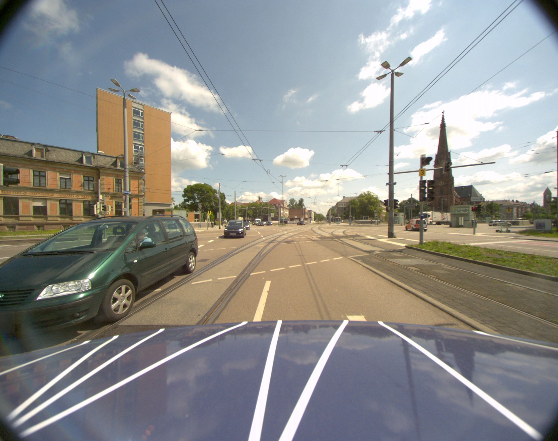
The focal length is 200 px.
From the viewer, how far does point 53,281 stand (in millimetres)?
2702

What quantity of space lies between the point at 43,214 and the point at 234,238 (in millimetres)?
34426

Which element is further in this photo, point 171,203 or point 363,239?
point 171,203

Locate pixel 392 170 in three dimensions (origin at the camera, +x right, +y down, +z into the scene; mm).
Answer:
(9007, -4149, 15745)

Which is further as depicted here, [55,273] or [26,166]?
[26,166]

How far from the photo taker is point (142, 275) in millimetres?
3702

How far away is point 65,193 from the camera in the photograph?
31.1 meters

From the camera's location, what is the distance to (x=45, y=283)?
2.64 metres

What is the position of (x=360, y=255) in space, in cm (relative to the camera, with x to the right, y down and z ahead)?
(389, 157, 942)

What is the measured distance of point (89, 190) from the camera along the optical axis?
33175mm

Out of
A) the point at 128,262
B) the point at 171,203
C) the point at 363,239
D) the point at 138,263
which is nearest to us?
the point at 128,262

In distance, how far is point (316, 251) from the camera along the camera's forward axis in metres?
10.7

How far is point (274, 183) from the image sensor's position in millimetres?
20333

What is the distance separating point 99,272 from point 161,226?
1.98 meters

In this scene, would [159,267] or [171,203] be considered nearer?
[159,267]

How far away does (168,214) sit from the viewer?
68635 mm

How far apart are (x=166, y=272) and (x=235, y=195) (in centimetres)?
5628

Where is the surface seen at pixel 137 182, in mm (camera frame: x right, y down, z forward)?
(-26848, -7542, 36790)

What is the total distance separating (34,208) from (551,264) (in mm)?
51195

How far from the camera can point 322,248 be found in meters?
11.9

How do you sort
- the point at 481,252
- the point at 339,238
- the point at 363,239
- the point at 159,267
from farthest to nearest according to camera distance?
1. the point at 339,238
2. the point at 363,239
3. the point at 481,252
4. the point at 159,267

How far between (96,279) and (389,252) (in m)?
11.3

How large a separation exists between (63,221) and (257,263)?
4064cm
